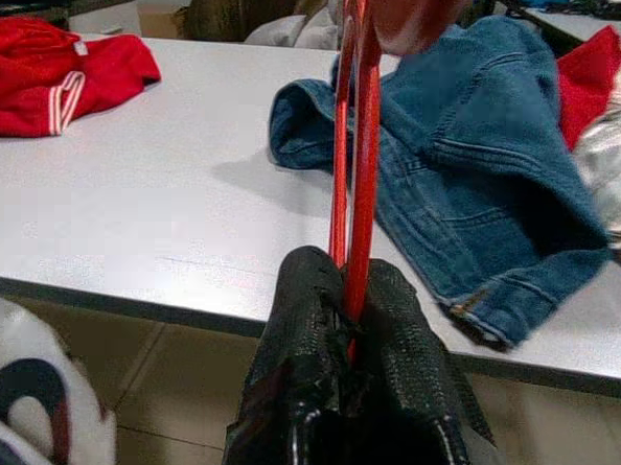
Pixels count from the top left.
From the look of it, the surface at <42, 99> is 47.0 cm from the camera.
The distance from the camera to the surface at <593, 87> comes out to 38.6 cm.
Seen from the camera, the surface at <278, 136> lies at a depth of 40.9 cm.
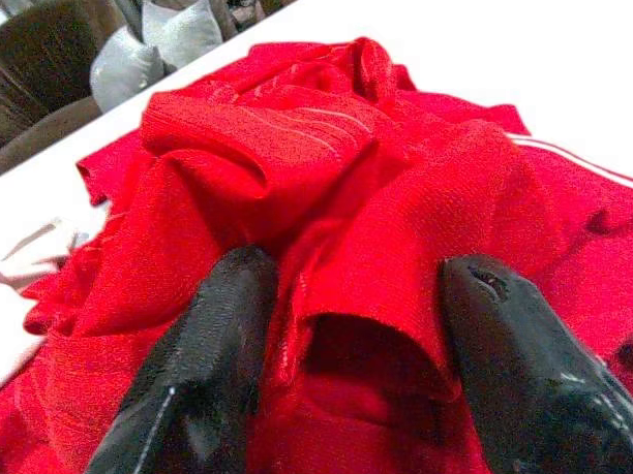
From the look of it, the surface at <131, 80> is 101.3 cm from the camera.
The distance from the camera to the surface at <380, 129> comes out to 10.7 cm.
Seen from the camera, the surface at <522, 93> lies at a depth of 24.3 cm.
